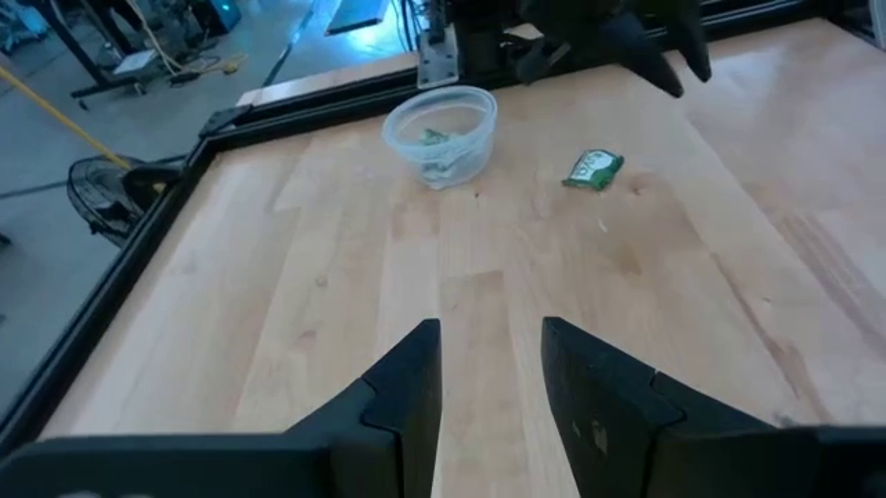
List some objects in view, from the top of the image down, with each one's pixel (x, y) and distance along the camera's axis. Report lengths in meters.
1. clear plastic bowl: [445, 134], 0.448 m
2. green candy wrapper: [595, 169], 0.372 m
3. black fan: [111, 199], 1.428 m

